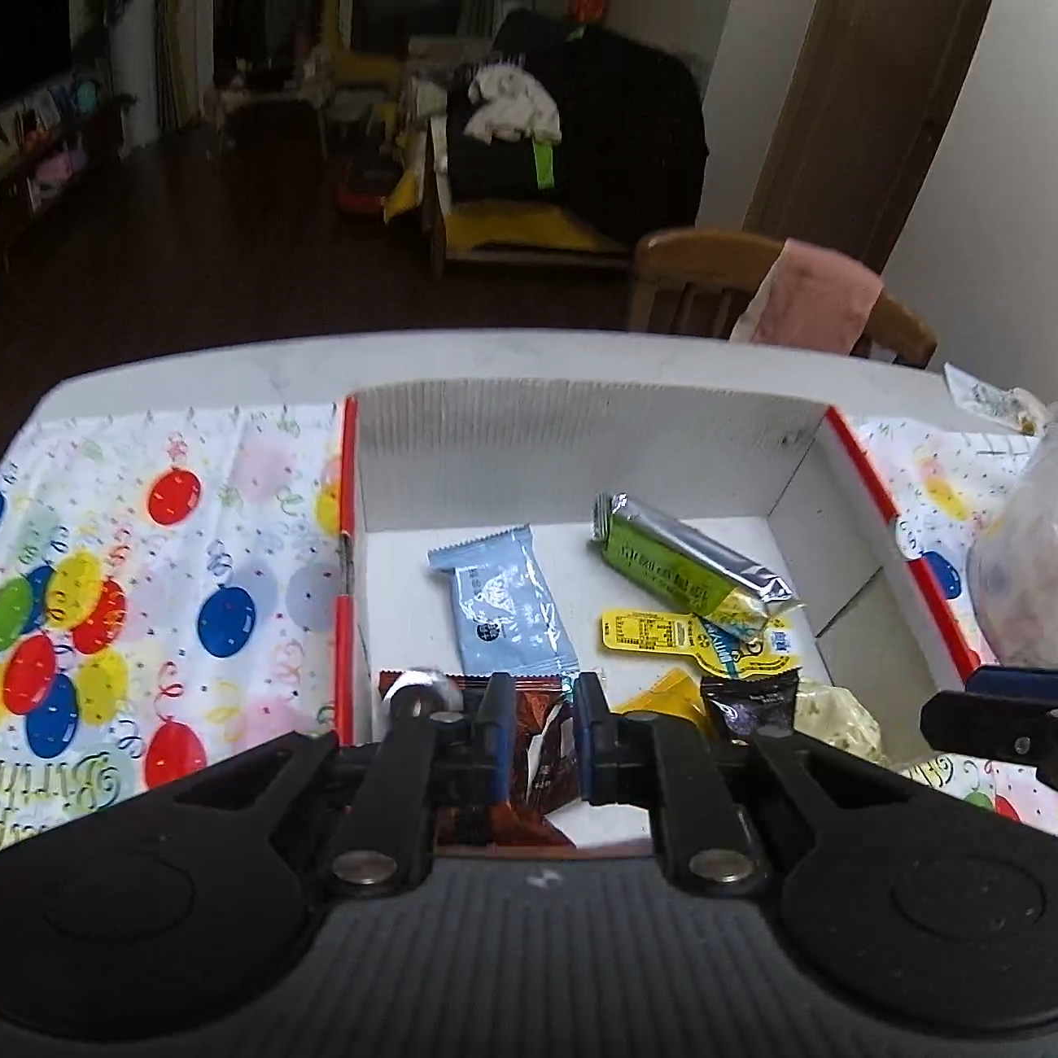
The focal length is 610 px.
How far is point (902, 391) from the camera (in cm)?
58.3
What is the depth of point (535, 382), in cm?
30.4
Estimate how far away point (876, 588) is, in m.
0.305
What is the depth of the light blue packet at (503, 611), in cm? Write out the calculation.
True span ≈ 5.4 cm
Edges: (456, 627), (551, 597)
Apparent span = √((551 − 456)² + (627 − 597)²) = 100 px
Depth = focal length × true span / apparent span = 610 × 5.4 / 100 = 32.9 cm
